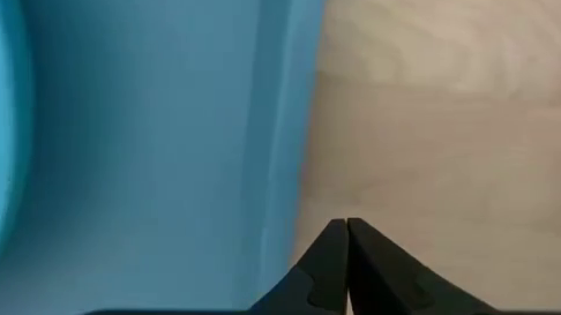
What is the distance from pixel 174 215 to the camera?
0.15 m

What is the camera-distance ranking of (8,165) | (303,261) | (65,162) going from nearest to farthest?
(303,261) → (8,165) → (65,162)

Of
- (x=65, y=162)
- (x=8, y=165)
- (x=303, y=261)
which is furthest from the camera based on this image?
(x=65, y=162)

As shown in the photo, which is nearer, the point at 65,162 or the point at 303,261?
the point at 303,261

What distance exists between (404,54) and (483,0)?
0.100 feet

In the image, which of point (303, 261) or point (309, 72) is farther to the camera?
point (309, 72)

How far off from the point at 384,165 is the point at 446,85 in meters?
0.04

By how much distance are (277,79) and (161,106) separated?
4.3cm

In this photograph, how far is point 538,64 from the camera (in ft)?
0.40

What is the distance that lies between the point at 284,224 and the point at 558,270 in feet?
0.36

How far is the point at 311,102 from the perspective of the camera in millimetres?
134

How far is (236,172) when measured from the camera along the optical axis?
0.14 metres

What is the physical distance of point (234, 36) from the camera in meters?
0.13

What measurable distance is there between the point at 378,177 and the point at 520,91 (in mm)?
58

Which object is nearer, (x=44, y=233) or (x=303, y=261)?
(x=303, y=261)

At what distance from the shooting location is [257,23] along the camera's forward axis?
12.6 cm

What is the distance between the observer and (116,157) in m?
0.14

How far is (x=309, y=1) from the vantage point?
0.402 feet

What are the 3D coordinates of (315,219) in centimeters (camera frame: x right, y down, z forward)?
(1.4, 2.4, 14.4)

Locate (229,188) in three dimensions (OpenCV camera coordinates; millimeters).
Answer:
(-19, 12, 141)

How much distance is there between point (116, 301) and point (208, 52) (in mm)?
109

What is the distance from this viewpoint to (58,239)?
0.509 ft

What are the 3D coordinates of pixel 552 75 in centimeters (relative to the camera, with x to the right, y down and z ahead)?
(9.4, -2.8, 12.3)
